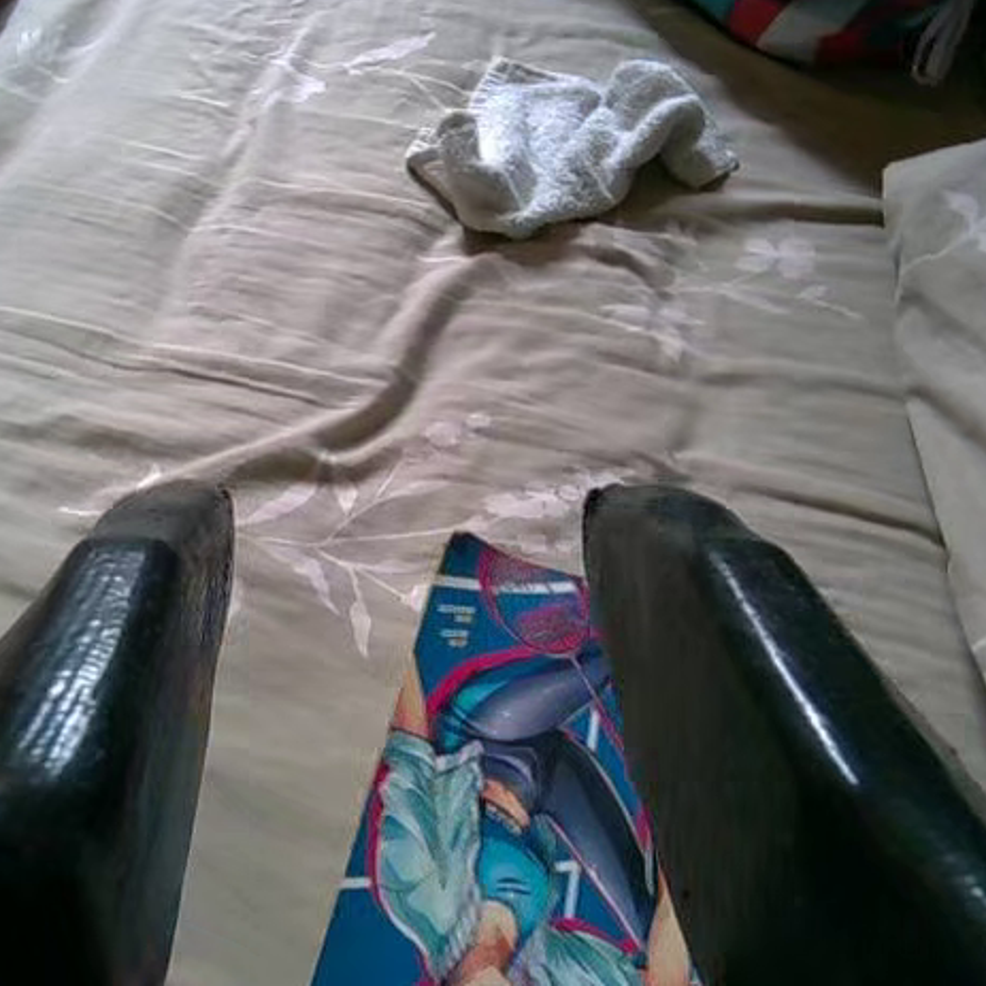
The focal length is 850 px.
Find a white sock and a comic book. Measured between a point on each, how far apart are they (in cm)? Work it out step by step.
White sock: at (567, 143), depth ≈ 52.3 cm
Comic book: at (524, 861), depth ≈ 28.3 cm
Offset in the image plane ≈ 33.8 cm
Depth offset = 52.3 - 28.3 = 24.0 cm
Total distance = √(offset in the image plane² + depth offset²) = √(33.8² + 24.0²) = 41.5 cm
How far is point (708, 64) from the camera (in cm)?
59.3
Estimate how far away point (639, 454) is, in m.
0.417
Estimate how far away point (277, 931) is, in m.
0.286
